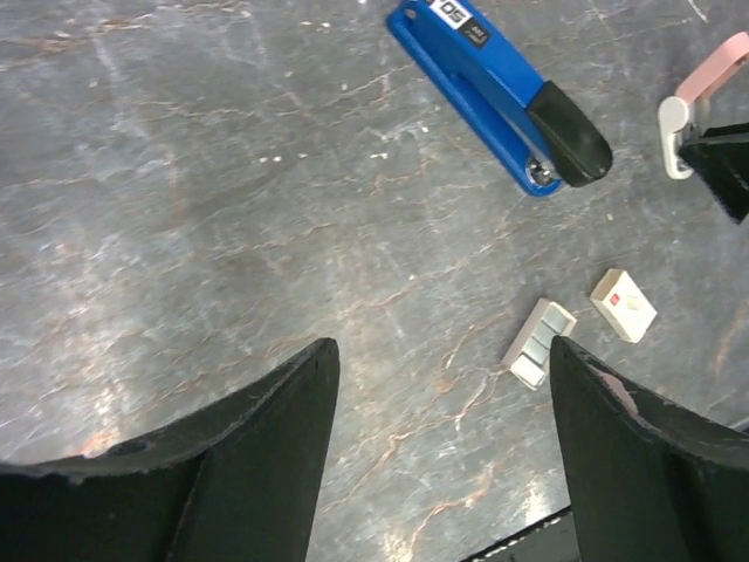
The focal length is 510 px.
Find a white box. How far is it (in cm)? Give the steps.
Position in the image: (617, 297)
Edge pixels: (607, 319), (641, 292)
Size in pixels = √((641 − 607)² + (319 − 292)²) = 43 px
Physical size ≈ 3.4 cm
Distance = focal length × physical size ÷ size in pixels = 510 × 3.4 ÷ 43 = 40.3 cm
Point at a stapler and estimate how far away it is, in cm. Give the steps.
Position in the image: (541, 137)
Edge pixels: (466, 120), (530, 66)
Size in pixels = √((530 − 466)² + (120 − 66)²) = 84 px
Physical size ≈ 5.2 cm
Distance = focal length × physical size ÷ size in pixels = 510 × 5.2 ÷ 84 = 31.6 cm
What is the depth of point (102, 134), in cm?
23.1
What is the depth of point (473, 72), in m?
0.279
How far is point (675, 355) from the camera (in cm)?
44.5
